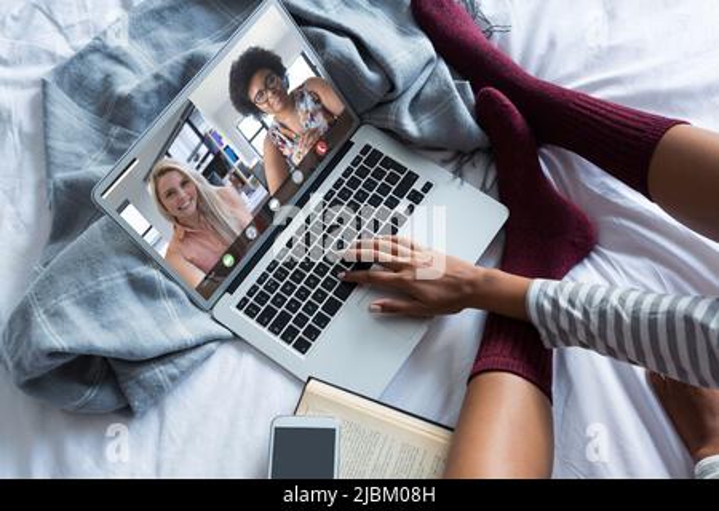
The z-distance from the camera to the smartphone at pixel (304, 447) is 45.7in.
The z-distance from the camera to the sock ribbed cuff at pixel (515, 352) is 48.2in.
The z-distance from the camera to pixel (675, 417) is 47.1in.
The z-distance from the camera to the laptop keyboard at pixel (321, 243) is 50.9in.
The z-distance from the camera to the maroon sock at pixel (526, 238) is 52.0in.
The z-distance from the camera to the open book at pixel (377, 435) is 46.4in.
